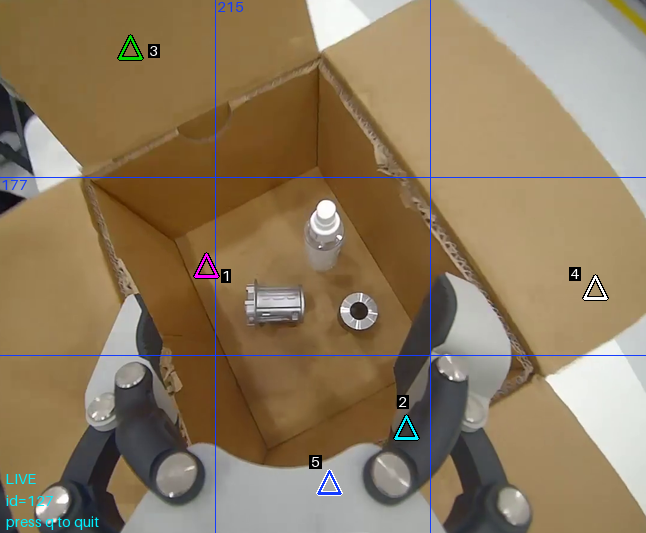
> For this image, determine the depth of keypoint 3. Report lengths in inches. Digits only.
7.4
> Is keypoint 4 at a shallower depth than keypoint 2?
No.
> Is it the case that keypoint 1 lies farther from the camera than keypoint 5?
Yes.
